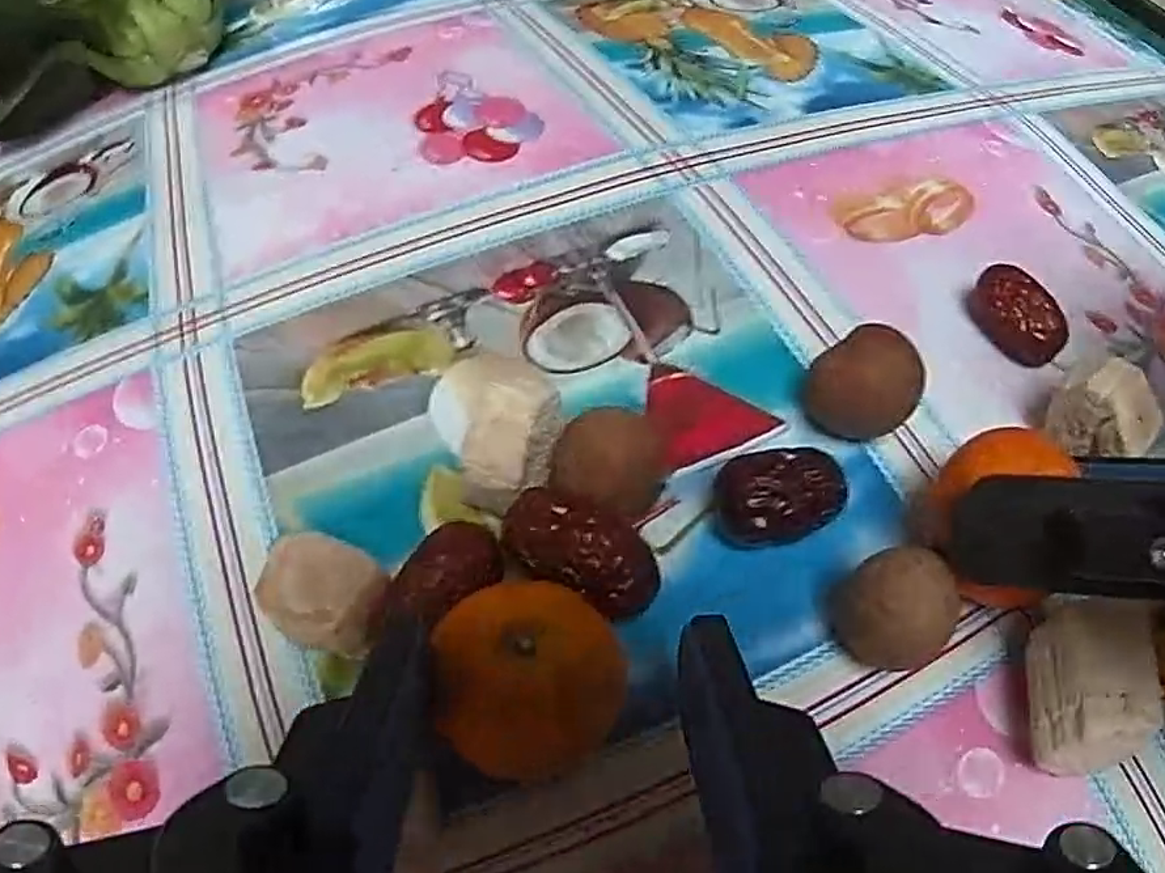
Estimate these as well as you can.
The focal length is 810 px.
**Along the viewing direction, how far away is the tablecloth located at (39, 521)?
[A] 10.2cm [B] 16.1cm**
B

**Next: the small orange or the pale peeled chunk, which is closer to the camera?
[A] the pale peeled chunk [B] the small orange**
B

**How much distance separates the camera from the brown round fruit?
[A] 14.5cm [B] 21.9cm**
A

